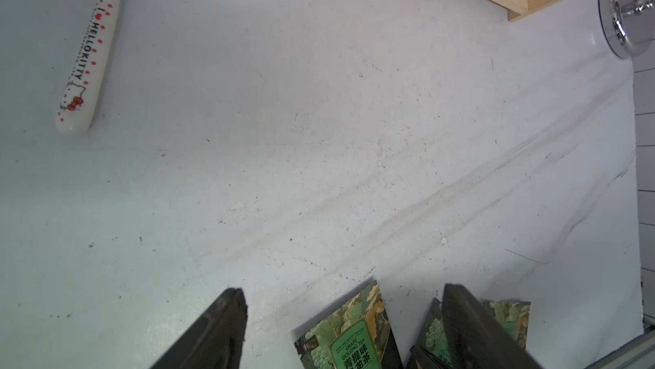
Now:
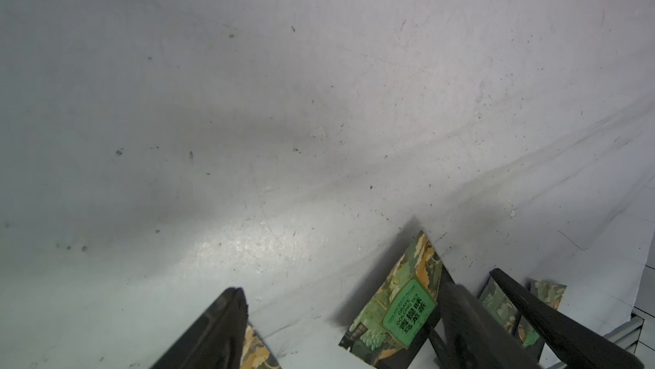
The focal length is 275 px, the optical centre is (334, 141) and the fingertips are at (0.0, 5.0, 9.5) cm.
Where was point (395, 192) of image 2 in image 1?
[314, 239]
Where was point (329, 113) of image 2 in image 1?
[245, 190]
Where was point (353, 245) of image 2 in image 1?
[283, 289]
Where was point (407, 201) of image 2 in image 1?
[328, 245]
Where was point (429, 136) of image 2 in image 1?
[338, 190]
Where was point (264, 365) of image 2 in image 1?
out of view
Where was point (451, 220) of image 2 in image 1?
[376, 255]
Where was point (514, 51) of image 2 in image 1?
[406, 109]
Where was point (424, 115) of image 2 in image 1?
[329, 175]
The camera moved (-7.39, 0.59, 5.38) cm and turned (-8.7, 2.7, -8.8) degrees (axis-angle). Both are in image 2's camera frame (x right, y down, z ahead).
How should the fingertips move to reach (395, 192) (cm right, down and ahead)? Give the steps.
Same point in image 1: (314, 239)
Lens distortion: small
With the camera's turn undone = (314, 239) rotated by (8.7, -2.7, 8.8) degrees = (291, 190)
Shift in x = 291 − 395 = -104 px
Pixels from centre = 291 − 334 = -43 px
Depth = (focal length × move right − pixels from centre × move ahead) ÷ shift = (275 × (-7.39) − (-43) × 5.38) ÷ (-104) = (-2032.25 − (-231.34)) ÷ (-104) = -1800.91 ÷ (-104) = 17.3 cm
Right of the camera ≈ 3.8 cm
Down from the camera ≈ 3.0 cm
From the fingertips = (right, down, depth) − fingertips = (3.8, 3.0, 17.3) − (0.0, 5.0, 9.5) = (3.8, -2.0, 7.8) cm
Would closing now pinch that exact spot? no
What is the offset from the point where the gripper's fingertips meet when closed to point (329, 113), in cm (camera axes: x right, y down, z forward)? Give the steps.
Same point in image 1: (245, 190)
Lens distortion: small
With the camera's turn undone = (245, 190) rotated by (8.7, -2.7, 8.8) degrees = (228, 133)
Shift in x = 228 − 329 = -101 px
Pixels from centre = 228 − 334 = -106 px
Depth = (focal length × move right − pixels from centre × move ahead) ÷ shift = (275 × (-7.39) − (-106) × 5.38) ÷ (-101) = (-2032.25 − (-570.28)) ÷ (-101) = -1461.97 ÷ (-101) = 14.5 cm
Right of the camera = (x − centre x) × depth ÷ focal length = (329 − 334) × 14.5 ÷ 275 = -0.3 cm
Down from the camera = (y − centre y) × depth ÷ focal length = (113 − 141) × 14.5 ÷ 275 = -1.5 cm
From the fingertips = (right, down, depth) − fingertips = (-0.3, -1.5, 14.5) − (0.0, 5.0, 9.5) = (-0.3, -6.5, 5.0) cm
Would closing now pinch that exact spot? no
